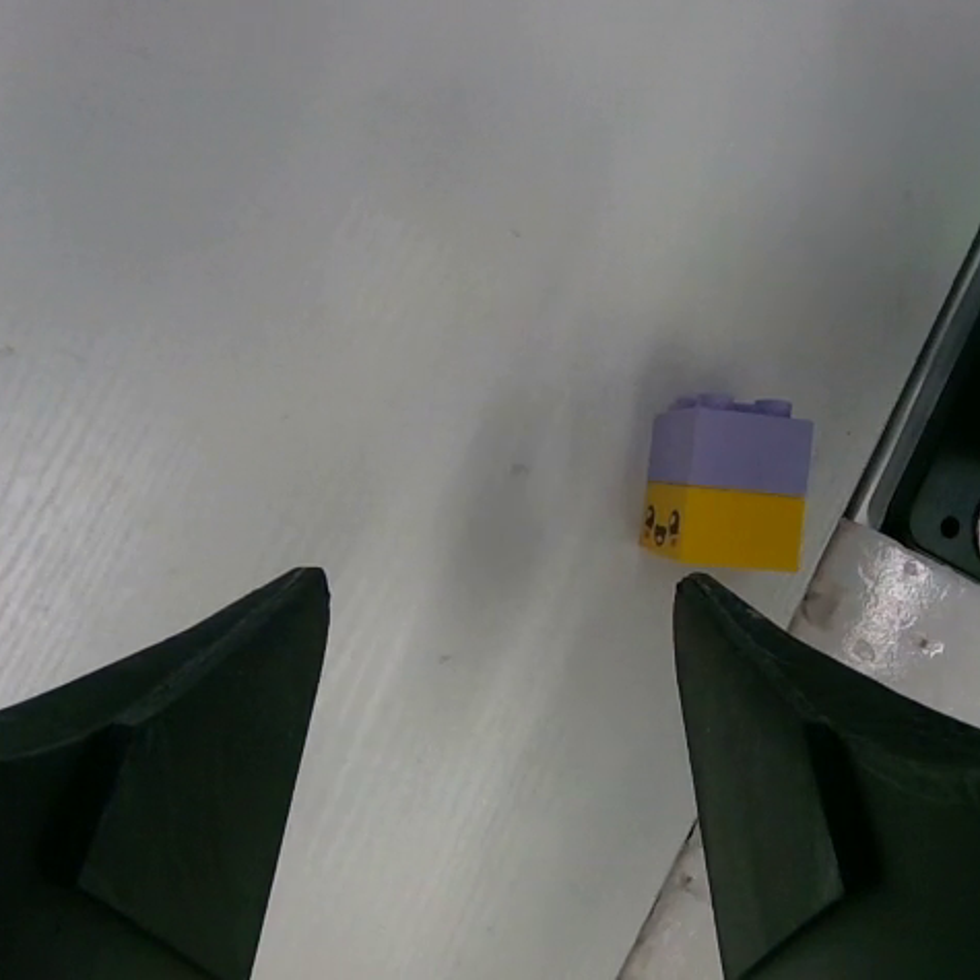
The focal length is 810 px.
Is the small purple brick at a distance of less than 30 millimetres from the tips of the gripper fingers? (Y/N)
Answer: N.
